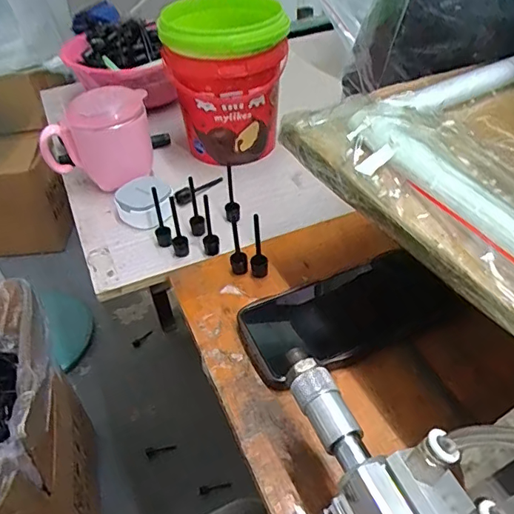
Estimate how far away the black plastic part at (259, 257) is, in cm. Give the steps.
Opposite edges: (257, 214), (257, 278)
Real span ≈ 5.4 cm
Span in the image = 278 - 214 = 64 px
Focal length ≈ 500 px
Distance from the camera = focal length · real span / span in the image = 500 · 5.4 / 64 = 42.2 cm
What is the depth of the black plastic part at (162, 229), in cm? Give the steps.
Opposite edges: (152, 187), (167, 247)
Real span ≈ 5.8 cm
Span in the image = √((167 - 152)² + (247 - 187)²) = 62 px
Distance from the camera = focal length · real span / span in the image = 500 · 5.8 / 62 = 46.8 cm
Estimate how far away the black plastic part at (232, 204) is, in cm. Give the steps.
Opposite edges: (230, 165), (230, 222)
Real span ≈ 5.6 cm
Span in the image = 222 - 165 = 57 px
Distance from the camera = focal length · real span / span in the image = 500 · 5.6 / 57 = 49.1 cm
